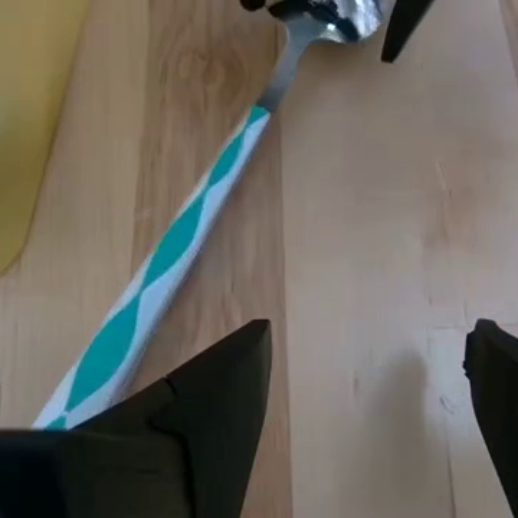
**If the robot must leave behind whichever item appears nearer the top of the photo, which of the striped handle at (91, 389) or the spoon at (334, 20) does it take?**
the striped handle

**Starting from the middle of the photo, should the arm slide left or right to touch the striped handle at (91, 389)?**
left

